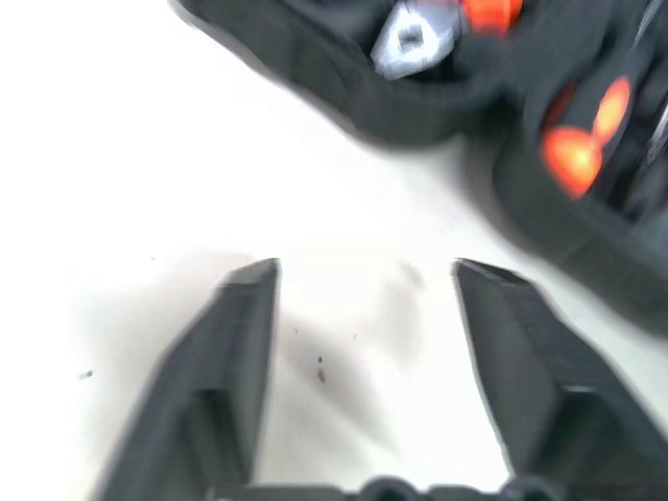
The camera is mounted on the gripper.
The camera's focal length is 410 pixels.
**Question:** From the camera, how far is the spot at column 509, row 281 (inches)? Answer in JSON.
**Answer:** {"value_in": 3.4}

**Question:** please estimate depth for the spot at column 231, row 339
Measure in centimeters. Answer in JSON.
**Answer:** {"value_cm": 6.8}

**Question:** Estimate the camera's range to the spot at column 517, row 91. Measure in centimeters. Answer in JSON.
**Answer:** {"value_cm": 13.9}

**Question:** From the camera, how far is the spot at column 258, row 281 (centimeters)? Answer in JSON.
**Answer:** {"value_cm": 9.2}

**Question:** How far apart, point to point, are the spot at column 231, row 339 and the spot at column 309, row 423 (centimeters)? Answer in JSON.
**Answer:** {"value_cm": 4.8}

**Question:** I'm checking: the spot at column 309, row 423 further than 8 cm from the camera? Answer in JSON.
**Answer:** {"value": true}

